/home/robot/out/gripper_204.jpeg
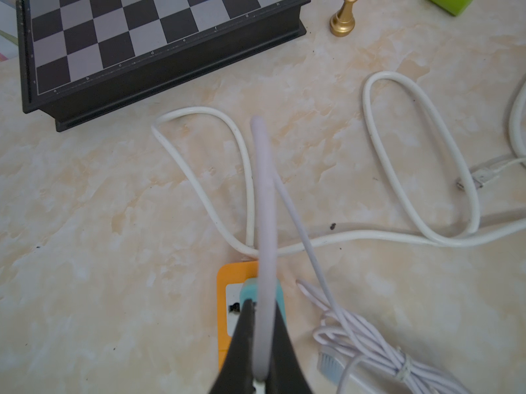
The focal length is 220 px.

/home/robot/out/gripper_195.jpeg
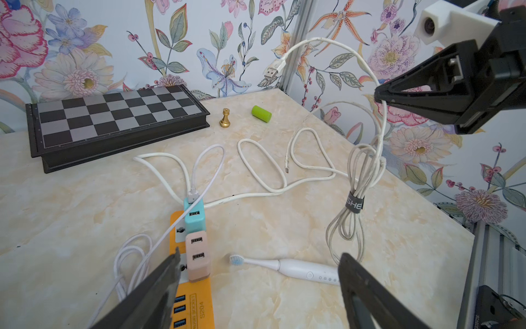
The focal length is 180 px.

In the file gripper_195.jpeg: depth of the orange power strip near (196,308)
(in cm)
Roughly 21.4 cm from the viewpoint.
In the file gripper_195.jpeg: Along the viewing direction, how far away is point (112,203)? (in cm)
Approximately 30.4 cm.
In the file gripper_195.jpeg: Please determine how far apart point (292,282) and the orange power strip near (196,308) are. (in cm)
That's roughly 14.1 cm.
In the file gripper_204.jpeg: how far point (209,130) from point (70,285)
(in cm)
approx 19.6 cm
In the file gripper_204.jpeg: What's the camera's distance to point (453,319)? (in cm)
It's about 18.7 cm away.
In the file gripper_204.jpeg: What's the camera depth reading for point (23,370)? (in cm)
19.5 cm, roughly.
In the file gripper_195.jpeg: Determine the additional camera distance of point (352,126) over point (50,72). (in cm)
It's 29.8 cm deeper.
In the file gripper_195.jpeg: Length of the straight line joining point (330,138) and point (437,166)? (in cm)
Estimated: 29.1 cm.
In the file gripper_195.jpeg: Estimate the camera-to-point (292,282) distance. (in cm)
That's 28.2 cm.
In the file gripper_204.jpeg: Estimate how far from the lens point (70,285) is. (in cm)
Estimated at 21.0 cm.
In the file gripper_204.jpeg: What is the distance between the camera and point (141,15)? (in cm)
Its depth is about 23.8 cm.
